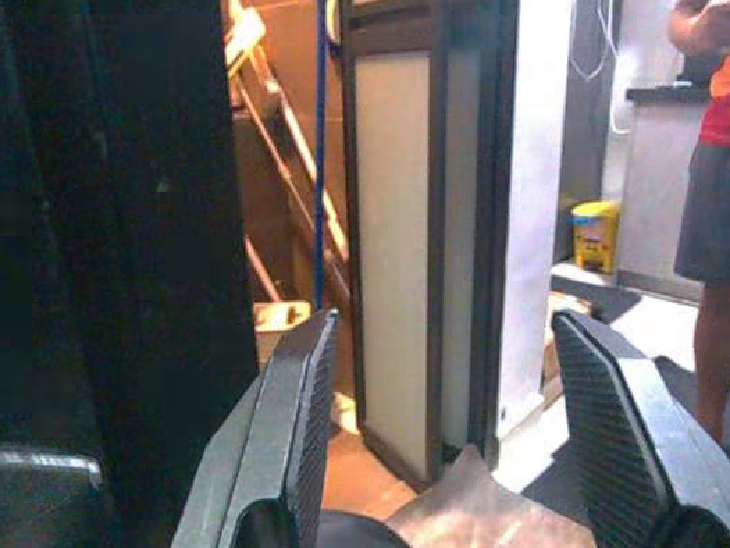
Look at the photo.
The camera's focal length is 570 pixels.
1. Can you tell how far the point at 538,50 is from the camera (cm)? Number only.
101.6
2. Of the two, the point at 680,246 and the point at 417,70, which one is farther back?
point at 680,246
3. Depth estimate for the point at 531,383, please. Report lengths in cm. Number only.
122.7
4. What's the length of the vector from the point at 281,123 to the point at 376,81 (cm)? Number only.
41.8
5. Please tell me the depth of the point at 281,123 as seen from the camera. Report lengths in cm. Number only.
137.1
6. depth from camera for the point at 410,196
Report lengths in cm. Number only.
100.2
